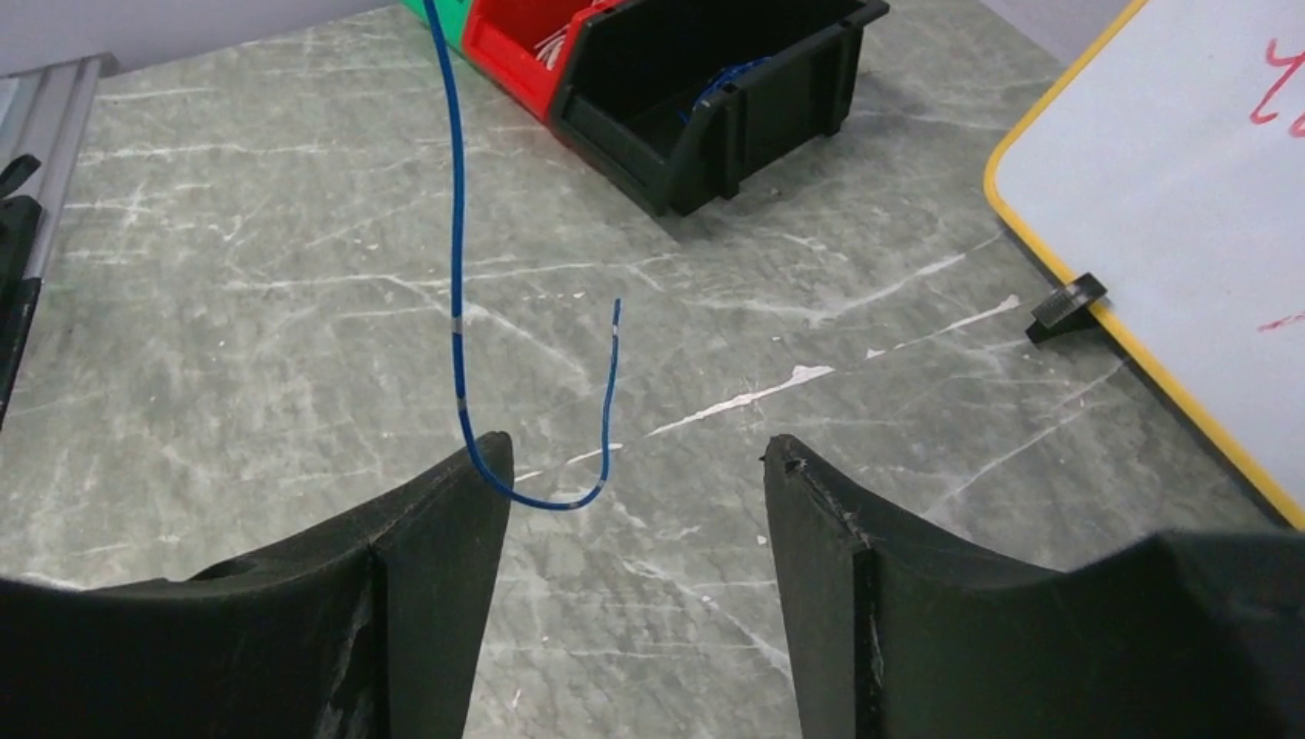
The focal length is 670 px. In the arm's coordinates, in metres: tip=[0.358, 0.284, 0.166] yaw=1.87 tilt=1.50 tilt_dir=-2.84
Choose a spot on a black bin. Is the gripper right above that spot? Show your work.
Black bin: pixel (659, 73)
Going straight down, the gripper lands at: (678, 634)
Gap right in the picture ≈ -0.008 m
Gap up in the picture ≈ 0.360 m
Picture right, in the arm's axes = (cos(yaw), sin(yaw)) = (cos(1.87), sin(1.87)) = (-0.295, 0.956)
Picture up, in the arm's axes = (-sin(yaw), cos(yaw)) = (-0.956, -0.295)
Move = gap right · picture right + gap up · picture up = -0.008 · (-0.295, 0.956) + 0.360 · (-0.956, -0.295) = (-0.342, -0.114) m
Target = tip + move = (0.358, 0.284) + (-0.342, -0.114) = (0.016, 0.170) m
Length of the move = √((-0.342)² + (-0.114)²) = 0.360 m
Lined up (within 0.02 m)? 0.360 ≥ 0.02, so no
